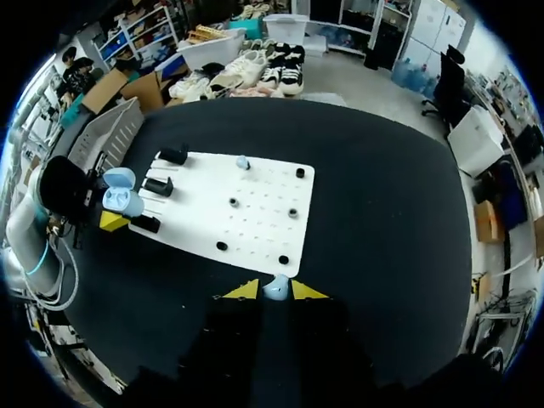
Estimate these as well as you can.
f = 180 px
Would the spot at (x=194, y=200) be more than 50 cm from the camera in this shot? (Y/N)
N
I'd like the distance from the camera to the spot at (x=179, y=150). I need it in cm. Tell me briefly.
Close to 29.5 cm.
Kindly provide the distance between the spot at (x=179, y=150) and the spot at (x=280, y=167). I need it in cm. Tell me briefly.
Around 20.1 cm.
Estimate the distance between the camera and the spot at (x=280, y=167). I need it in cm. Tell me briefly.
About 25.7 cm from the camera.
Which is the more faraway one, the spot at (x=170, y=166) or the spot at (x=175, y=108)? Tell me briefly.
The spot at (x=175, y=108) is the farther one.
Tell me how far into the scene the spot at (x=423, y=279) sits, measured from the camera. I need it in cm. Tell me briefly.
Maybe 19.7 cm.
